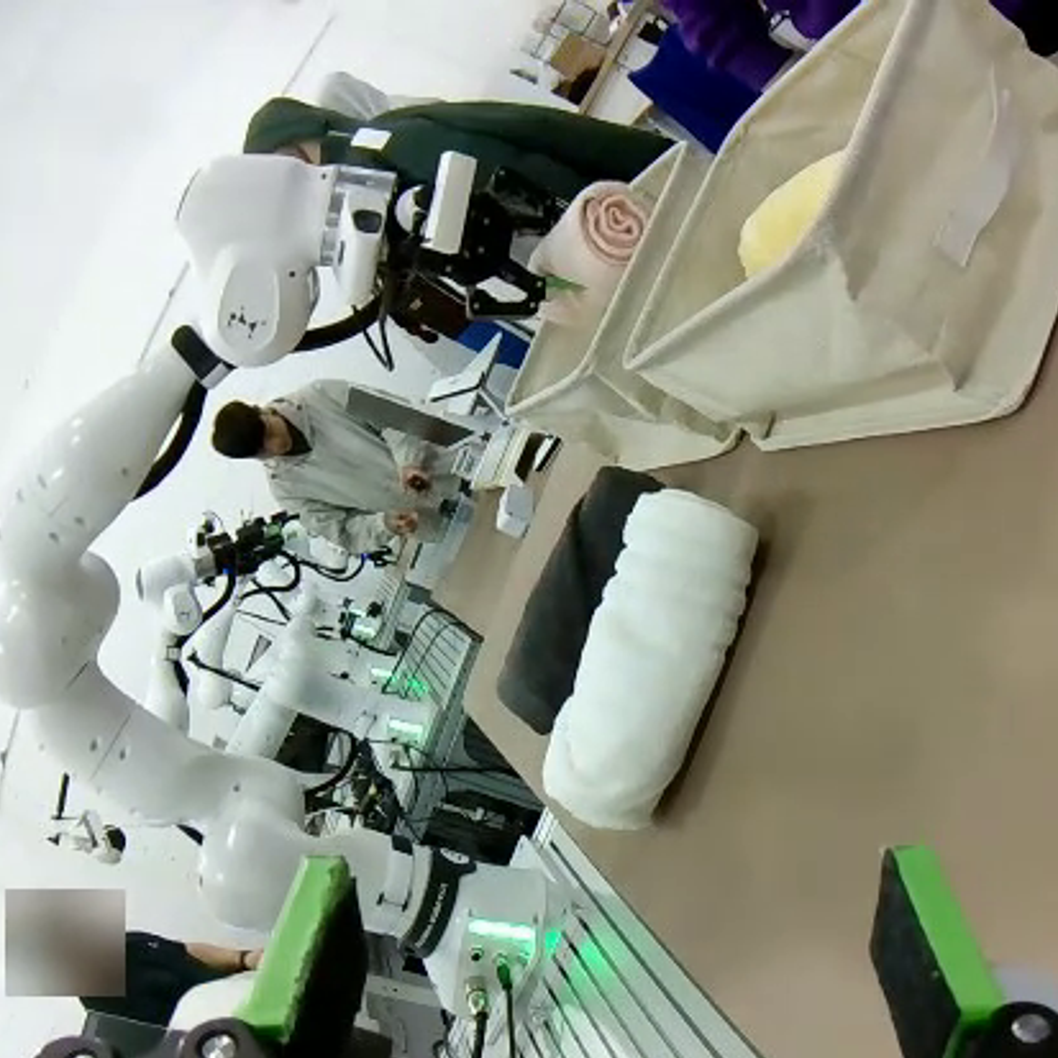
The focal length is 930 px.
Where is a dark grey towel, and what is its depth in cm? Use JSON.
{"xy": [539, 667], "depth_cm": 71.0}
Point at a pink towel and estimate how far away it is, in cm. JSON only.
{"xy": [590, 249], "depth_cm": 69.7}
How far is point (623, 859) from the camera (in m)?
0.607
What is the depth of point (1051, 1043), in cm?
9.0
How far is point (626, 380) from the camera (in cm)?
66.0
